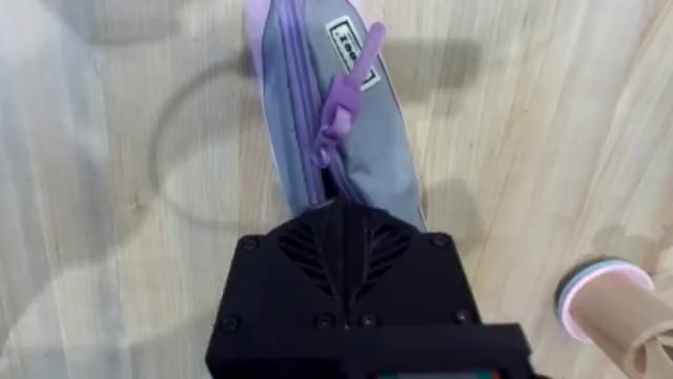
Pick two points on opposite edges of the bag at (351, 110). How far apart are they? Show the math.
Physical span ≈ 7.5 cm
Opposite edges: (268, 129), (397, 101)
Apparent span = √((397 − 268)² + (129 − 101)²) = 132 px
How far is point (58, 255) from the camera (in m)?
0.299
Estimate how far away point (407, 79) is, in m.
0.269
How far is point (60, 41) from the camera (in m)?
0.248
